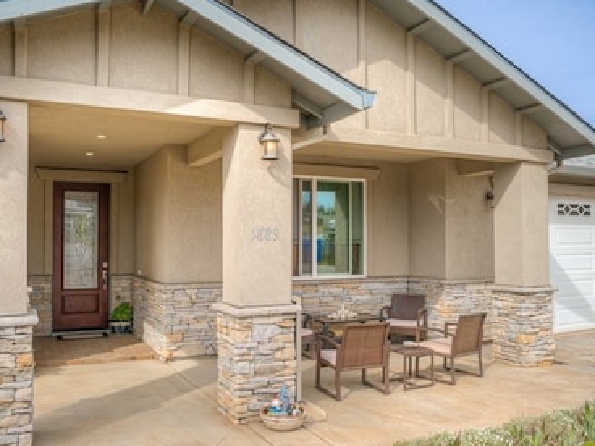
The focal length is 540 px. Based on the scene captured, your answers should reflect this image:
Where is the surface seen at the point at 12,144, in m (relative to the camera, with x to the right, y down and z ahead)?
(-2.38, -0.65, 4.48)

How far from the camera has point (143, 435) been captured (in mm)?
4908

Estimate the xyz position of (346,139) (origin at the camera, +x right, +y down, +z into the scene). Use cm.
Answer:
(60, -102, 663)

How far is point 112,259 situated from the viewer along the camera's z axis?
10130mm

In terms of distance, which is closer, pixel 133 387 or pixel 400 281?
pixel 133 387

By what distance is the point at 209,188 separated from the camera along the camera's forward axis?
27.6 ft

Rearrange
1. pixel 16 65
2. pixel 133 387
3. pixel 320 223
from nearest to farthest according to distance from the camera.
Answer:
pixel 16 65 < pixel 133 387 < pixel 320 223

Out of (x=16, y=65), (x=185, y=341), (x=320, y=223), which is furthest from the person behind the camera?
(x=320, y=223)

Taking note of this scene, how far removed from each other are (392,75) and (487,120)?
1.66 metres

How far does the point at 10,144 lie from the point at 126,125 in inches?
76.7

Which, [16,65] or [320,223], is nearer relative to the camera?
[16,65]

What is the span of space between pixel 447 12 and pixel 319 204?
3870 millimetres

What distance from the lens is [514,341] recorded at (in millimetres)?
8070

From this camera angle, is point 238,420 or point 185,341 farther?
point 185,341

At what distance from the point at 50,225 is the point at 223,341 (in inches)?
222

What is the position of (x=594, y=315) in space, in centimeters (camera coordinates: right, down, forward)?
(617, 194, 1134)

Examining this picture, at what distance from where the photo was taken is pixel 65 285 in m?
9.88

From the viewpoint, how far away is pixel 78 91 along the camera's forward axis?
4718mm

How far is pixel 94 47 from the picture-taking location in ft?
15.8

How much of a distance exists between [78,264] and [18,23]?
629 centimetres

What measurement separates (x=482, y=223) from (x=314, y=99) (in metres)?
5.35

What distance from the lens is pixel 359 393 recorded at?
6.46 m

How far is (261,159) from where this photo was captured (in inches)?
217
